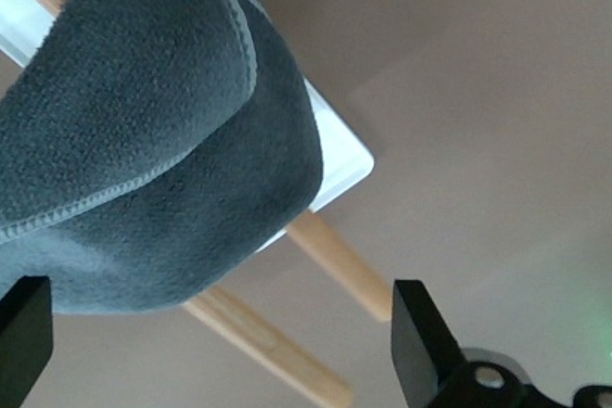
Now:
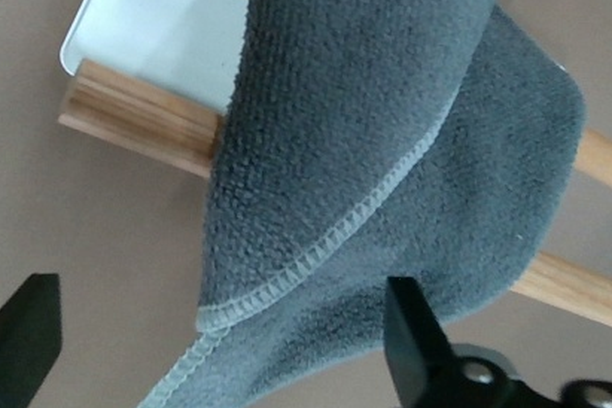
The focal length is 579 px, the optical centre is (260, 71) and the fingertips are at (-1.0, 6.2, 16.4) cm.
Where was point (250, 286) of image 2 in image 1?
out of view
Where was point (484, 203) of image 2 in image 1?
[171, 241]
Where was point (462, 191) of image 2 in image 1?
[157, 226]
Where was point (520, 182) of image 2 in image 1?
[212, 237]
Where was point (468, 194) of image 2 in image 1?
[160, 230]
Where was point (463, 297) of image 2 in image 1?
[129, 300]
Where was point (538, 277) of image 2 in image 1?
[207, 308]
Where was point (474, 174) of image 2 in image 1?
[172, 218]
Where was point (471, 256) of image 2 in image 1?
[144, 274]
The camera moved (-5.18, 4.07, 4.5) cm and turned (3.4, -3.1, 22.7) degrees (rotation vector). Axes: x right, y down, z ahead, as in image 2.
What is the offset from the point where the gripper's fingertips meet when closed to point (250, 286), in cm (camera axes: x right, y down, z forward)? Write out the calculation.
Match in image 1: out of view, so can't triangulate
Estimated depth: about 13.0 cm
Right of the camera = (x - centre x) * depth / focal length = (250 - 260) * 13.0 / 579 = -0.2 cm
Down from the camera = (y - centre y) * depth / focal length = (286 - 71) * 13.0 / 579 = 4.8 cm
Offset = (right, down, depth) - fingertips = (-0.2, 4.8, 13.0) - (-1.0, 6.2, 16.4) = (0.8, -1.4, -3.4) cm
Between the fingers? maybe
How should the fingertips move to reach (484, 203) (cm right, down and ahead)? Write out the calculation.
Match in image 1: (171, 241)
Lens distortion: small
Without the rotation = (171, 241) rotated by (-3.4, 3.1, -22.7) degrees = (281, 293)
Parallax in x = 281 - 484 = -203 px
Pixels from centre = 281 - 260 = 21 px
Depth = (focal length * move right - pixels from centre * move ahead) / parallax = (579 * (-5.18) - 21 * 4.5) / (-203) = (-2999.22 - 94.5) / (-203) = -3093.72 / (-203) = 15.2 cm
Right of the camera = (x - centre x) * depth / focal length = (484 - 260) * 15.2 / 579 = 5.9 cm
Down from the camera = (y - centre y) * depth / focal length = (203 - 71) * 15.2 / 579 = 3.5 cm
Offset = (right, down, depth) - fingertips = (5.9, 3.5, 15.2) - (-1.0, 6.2, 16.4) = (6.9, -2.7, -1.2) cm
Between the fingers? no
